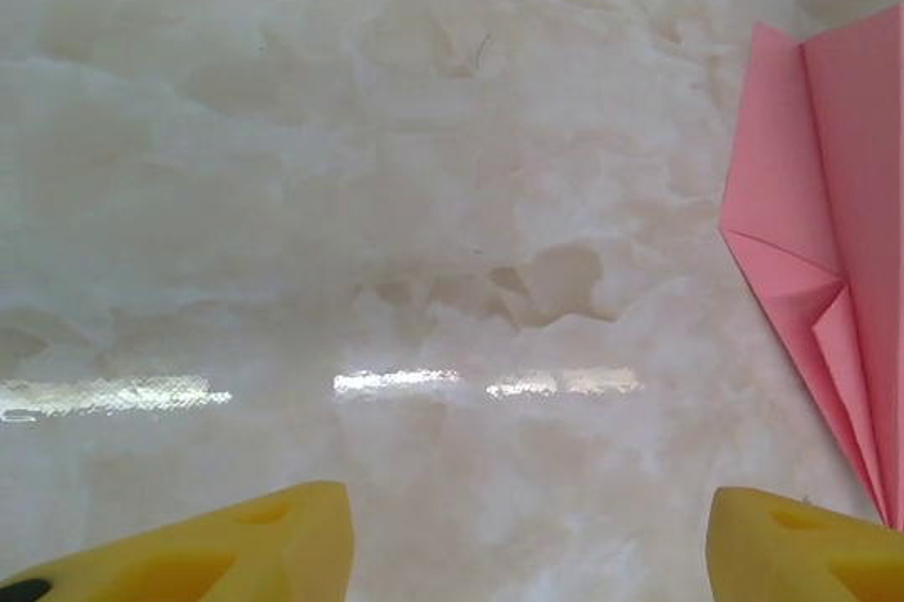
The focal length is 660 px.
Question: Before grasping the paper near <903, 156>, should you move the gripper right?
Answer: Yes.

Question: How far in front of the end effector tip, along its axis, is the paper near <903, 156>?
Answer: 16.2 centimetres.

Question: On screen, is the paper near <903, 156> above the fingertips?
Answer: Yes.

